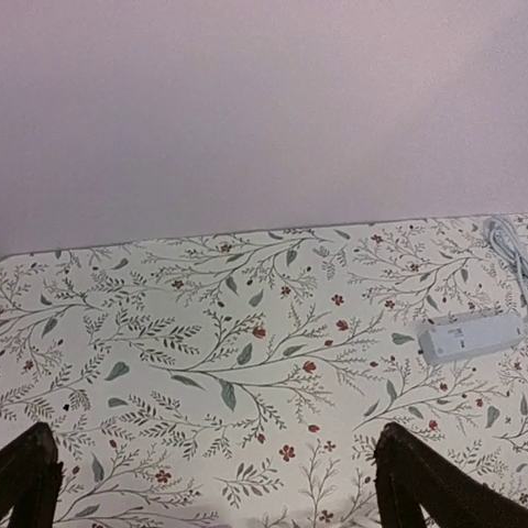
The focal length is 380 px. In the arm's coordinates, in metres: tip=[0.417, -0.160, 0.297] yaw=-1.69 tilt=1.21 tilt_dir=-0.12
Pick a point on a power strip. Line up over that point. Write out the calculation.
Power strip: pixel (464, 340)
Spot straight below the gripper: (221, 523)
Gap right in the picture ≈ 0.306 m
Gap up in the picture ≈ 0.173 m
Picture right, in the arm's axes = (cos(yaw), sin(yaw)) = (cos(-1.69), sin(-1.69)) = (-0.119, -0.993)
Picture up, in the arm's axes = (-sin(yaw), cos(yaw)) = (0.993, -0.119)
Move = gap right × picture right + gap up × picture up = 0.306 × (-0.119, -0.993) + 0.173 × (0.993, -0.119) = (0.135, -0.324) m
Target = tip + move = (0.417, -0.160) + (0.135, -0.324) = (0.552, -0.484) m
Length of the move = √(0.135² + (-0.324)²) = 0.351 m
Lined up before moving (within 0.02 m)? 0.351 ≥ 0.02, so no
